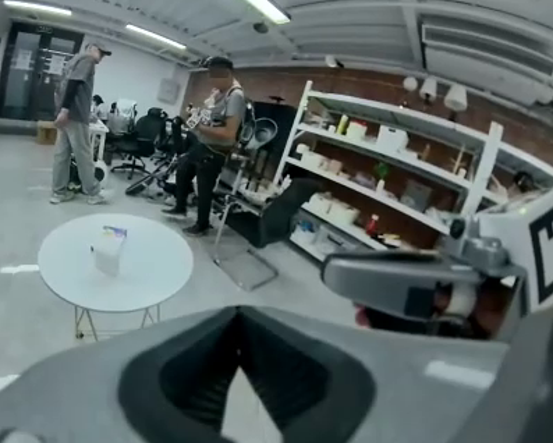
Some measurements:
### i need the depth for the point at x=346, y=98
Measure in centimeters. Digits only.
212

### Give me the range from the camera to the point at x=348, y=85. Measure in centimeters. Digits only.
265

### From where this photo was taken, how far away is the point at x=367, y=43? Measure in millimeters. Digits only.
2332

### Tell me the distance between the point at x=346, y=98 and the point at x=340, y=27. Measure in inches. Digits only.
46

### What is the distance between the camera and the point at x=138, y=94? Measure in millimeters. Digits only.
3865

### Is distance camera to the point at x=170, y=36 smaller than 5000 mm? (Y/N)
Y

